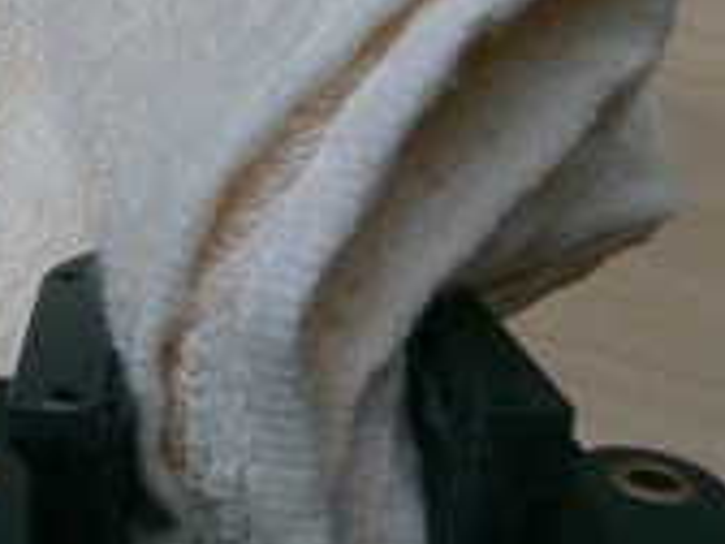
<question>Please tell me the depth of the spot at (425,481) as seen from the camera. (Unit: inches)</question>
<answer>3.2 inches.</answer>
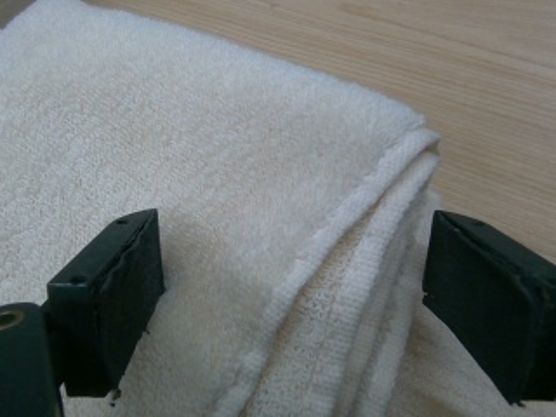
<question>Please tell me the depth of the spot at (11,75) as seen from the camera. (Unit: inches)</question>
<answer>4.2 inches.</answer>
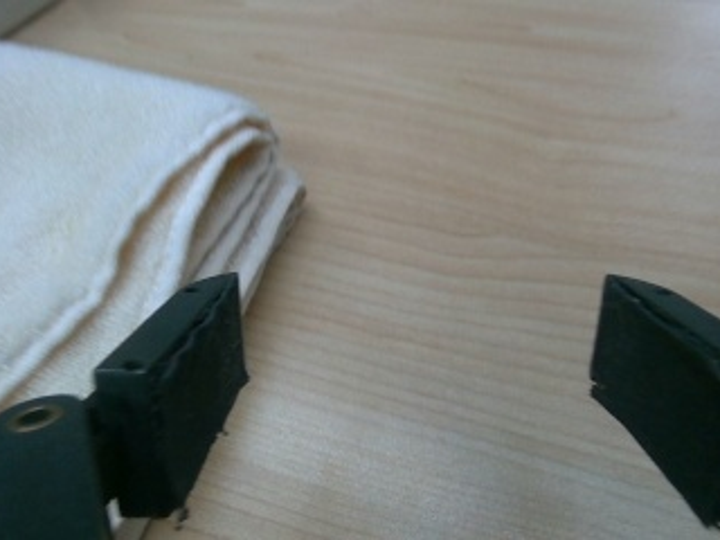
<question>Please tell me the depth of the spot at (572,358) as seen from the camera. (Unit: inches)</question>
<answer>5.8 inches.</answer>
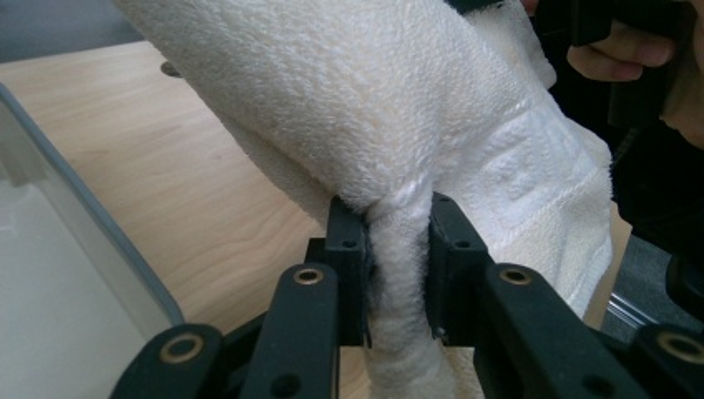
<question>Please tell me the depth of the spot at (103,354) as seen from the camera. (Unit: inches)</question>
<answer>8.2 inches.</answer>
